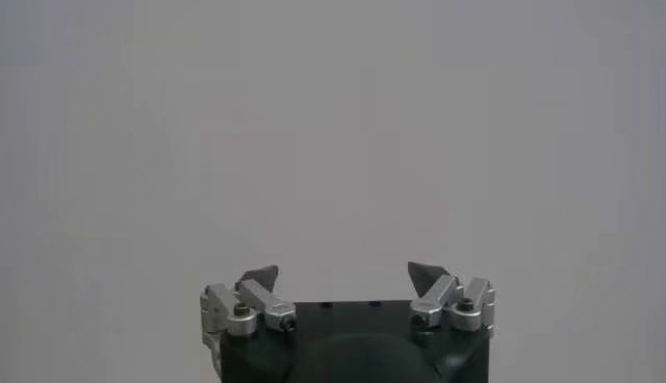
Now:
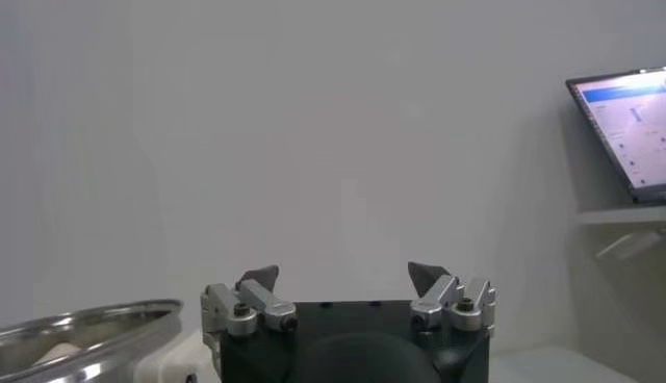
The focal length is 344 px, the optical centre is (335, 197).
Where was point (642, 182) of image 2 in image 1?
out of view
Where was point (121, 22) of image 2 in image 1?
[239, 84]
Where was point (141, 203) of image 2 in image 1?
[233, 269]
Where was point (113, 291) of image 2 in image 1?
[199, 355]
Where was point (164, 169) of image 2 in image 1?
[259, 236]
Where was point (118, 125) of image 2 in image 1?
[223, 186]
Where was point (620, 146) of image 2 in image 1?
out of view
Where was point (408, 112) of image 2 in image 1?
[557, 201]
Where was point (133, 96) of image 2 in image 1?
[241, 158]
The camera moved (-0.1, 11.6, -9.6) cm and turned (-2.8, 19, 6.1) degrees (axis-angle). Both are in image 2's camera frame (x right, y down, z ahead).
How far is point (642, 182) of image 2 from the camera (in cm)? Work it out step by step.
Same point in image 1: out of view, so can't triangulate
Depth by eye ≈ 55.4 cm
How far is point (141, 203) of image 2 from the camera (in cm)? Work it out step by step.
Same point in image 1: (233, 269)
Lens distortion: small
Corrected for the turn = (233, 269) rotated by (2.8, -19, -6.1) degrees = (101, 281)
Disparity in y = 281 − 203 = 78 px
Pixels from centre = 281 − 197 = 84 px
Depth = (focal length × move down − pixels from centre × move ahead) / disparity = (344 × 11.6 − 84 × (-9.6)) / 78 = (3990.4 − (-806.4)) / 78 = 4796.8 / 78 = 61.5 cm
